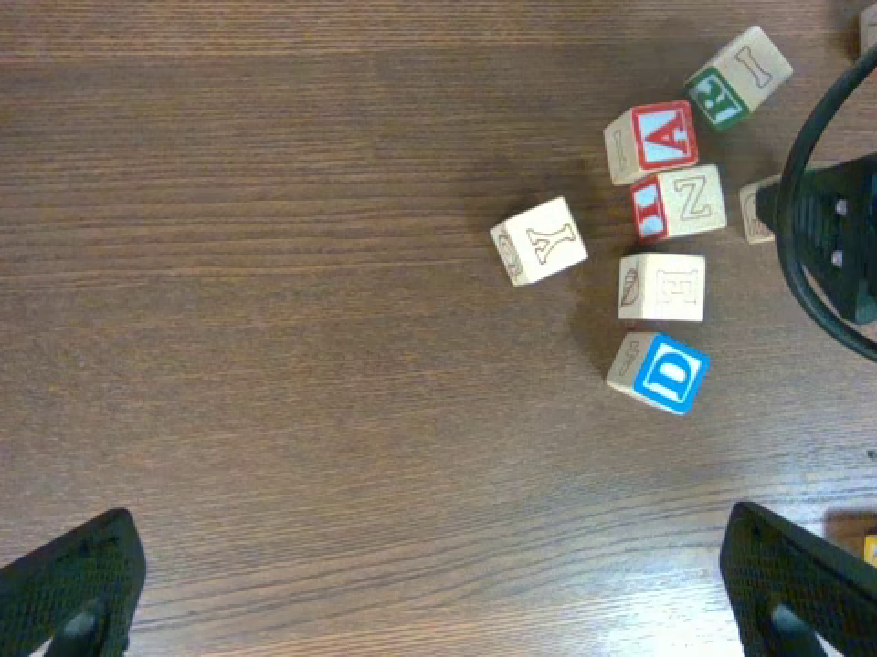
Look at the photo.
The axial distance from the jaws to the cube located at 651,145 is 211 mm.
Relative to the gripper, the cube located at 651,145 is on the right.
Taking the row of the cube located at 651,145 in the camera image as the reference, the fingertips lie below it.
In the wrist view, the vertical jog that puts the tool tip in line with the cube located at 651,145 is 29 mm up.
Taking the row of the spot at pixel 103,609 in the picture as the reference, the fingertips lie above it.
